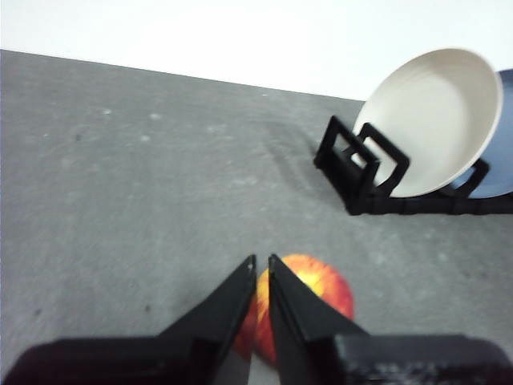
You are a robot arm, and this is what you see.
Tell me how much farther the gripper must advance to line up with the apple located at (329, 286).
Estimated 10.9 centimeters.
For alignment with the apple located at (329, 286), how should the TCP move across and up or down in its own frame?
Shift 4.6 centimeters right and 7.8 centimeters down.
